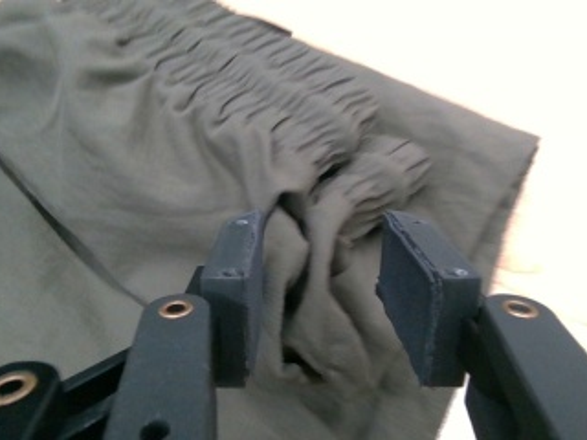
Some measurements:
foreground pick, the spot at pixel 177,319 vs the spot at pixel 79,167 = the spot at pixel 177,319
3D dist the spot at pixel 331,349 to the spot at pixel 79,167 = 0.127 meters
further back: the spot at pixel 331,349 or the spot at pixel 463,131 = the spot at pixel 463,131
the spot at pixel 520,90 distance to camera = 0.211 meters
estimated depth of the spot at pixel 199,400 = 0.049 meters
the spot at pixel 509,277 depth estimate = 0.157 meters
